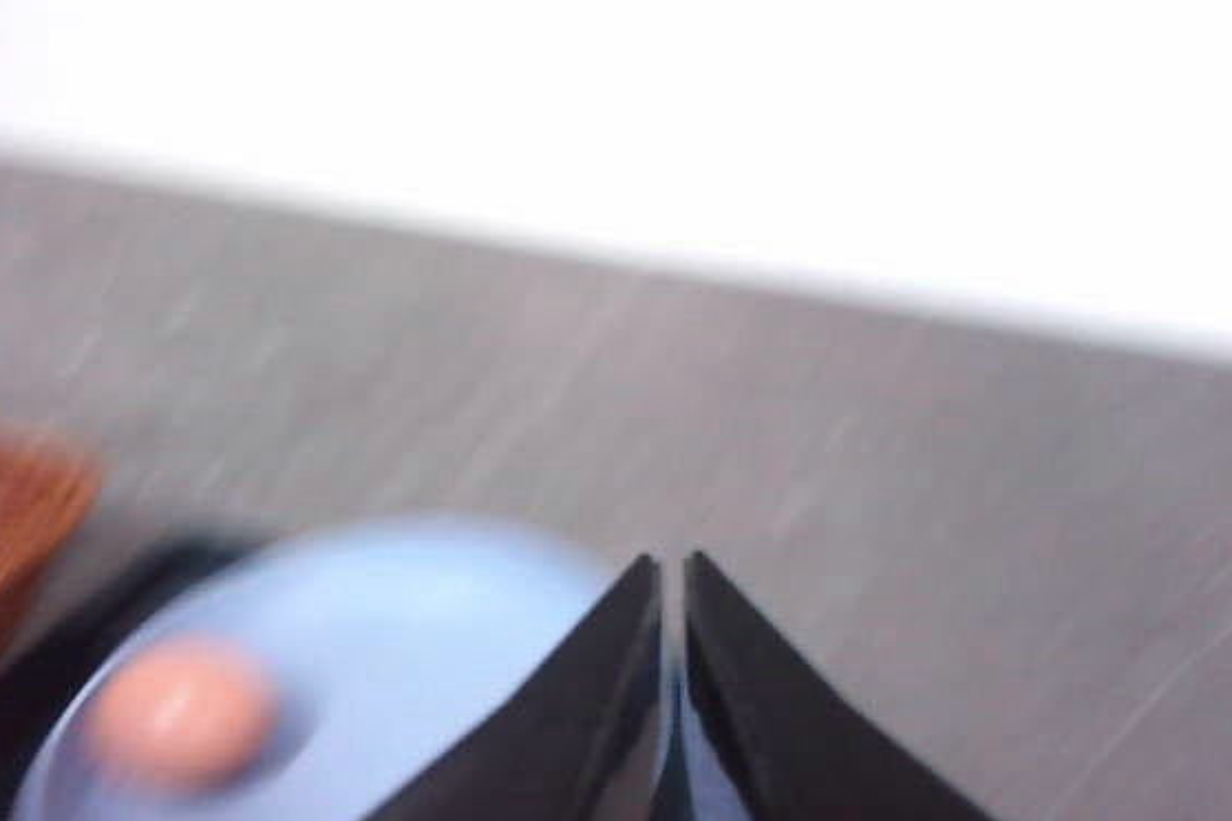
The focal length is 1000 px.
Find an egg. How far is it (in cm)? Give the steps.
Position in the image: (179, 720)
Edges: (171, 792), (190, 636)
Apparent span = √((190 - 171)² + (792 - 636)²) = 157 px
Real span ≈ 4.9 cm
Depth = focal length × real span / apparent span = 1000 × 4.9 / 157 = 31.2 cm
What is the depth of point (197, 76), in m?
0.776
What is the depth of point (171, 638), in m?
0.368
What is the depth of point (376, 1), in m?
0.714
